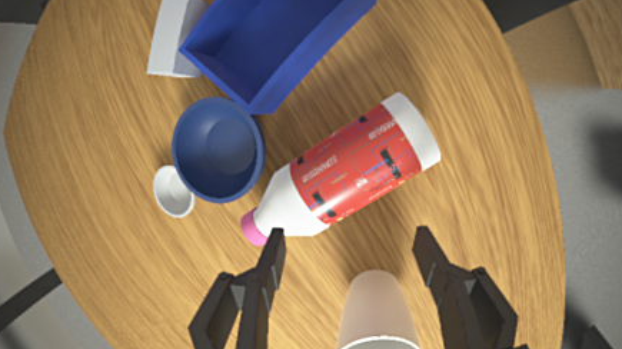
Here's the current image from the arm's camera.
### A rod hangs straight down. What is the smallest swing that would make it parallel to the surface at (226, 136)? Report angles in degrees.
90°

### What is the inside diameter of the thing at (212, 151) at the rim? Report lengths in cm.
8 centimeters

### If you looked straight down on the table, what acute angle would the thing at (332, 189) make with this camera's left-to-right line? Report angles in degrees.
35°

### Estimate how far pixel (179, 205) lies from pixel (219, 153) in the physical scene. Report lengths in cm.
8 centimeters

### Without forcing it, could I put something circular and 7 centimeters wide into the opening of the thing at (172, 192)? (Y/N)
N

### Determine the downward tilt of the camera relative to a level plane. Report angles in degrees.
74°

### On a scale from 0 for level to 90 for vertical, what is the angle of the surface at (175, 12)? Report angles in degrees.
1°

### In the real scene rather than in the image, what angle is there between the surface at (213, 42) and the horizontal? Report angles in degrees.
90°

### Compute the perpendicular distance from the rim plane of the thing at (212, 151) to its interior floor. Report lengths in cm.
3 centimeters

